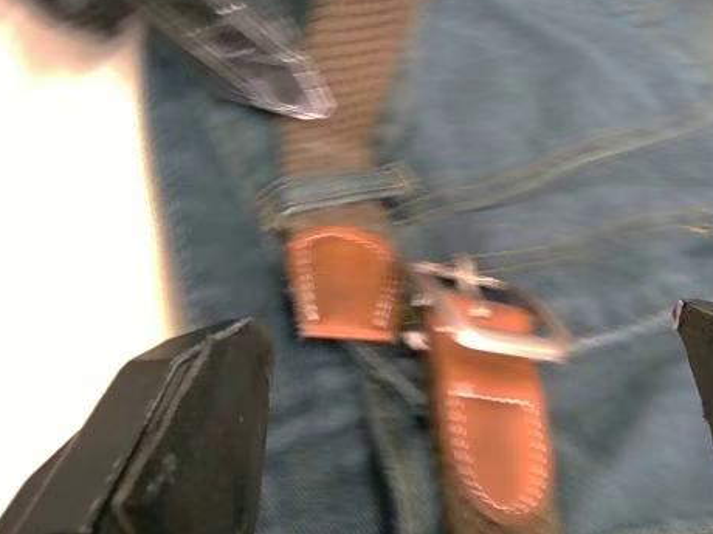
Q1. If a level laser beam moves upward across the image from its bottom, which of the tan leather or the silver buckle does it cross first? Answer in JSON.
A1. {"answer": "the silver buckle"}

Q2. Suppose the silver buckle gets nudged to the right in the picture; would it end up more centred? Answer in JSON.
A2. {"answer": "no"}

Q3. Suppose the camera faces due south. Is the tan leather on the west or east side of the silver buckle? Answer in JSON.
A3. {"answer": "east"}

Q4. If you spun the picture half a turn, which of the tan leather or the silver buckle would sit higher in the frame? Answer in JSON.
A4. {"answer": "the silver buckle"}

